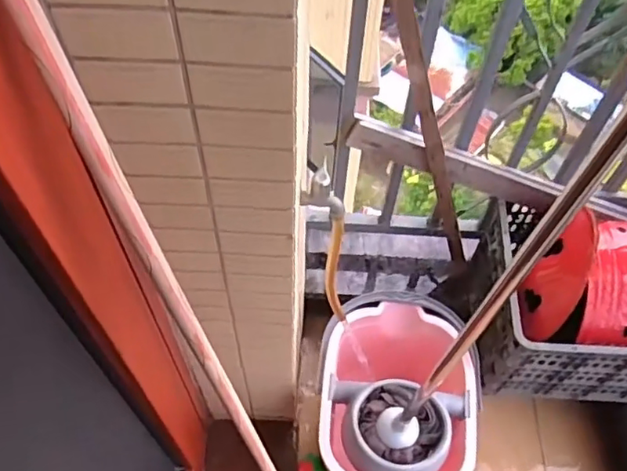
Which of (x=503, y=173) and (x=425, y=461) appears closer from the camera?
(x=425, y=461)

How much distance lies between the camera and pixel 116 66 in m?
0.52

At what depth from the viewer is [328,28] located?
3.420 ft

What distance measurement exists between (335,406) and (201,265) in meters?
0.53

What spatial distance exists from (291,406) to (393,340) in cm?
27.6

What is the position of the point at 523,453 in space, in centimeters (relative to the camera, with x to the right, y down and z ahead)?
(53.3, 55.1, 138.9)

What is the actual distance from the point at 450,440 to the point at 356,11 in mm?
786

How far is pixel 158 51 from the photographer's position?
0.51m

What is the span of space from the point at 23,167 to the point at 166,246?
30.8cm

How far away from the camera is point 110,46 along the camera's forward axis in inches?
20.08

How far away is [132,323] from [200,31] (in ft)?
1.27

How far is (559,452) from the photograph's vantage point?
1406 mm

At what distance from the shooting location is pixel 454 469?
1.06 m

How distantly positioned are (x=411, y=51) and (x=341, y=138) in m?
0.24

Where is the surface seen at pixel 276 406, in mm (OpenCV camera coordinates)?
(-83, 388, 1269)

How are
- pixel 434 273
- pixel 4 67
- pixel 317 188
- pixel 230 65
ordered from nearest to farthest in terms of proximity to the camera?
pixel 4 67 < pixel 230 65 < pixel 317 188 < pixel 434 273

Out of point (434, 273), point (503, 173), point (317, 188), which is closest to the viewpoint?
point (317, 188)

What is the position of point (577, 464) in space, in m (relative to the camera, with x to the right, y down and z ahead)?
(0.665, 0.576, 1.378)

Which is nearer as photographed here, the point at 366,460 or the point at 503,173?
the point at 366,460

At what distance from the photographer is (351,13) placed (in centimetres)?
100.9

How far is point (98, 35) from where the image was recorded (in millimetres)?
503

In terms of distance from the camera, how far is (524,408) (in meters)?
1.42
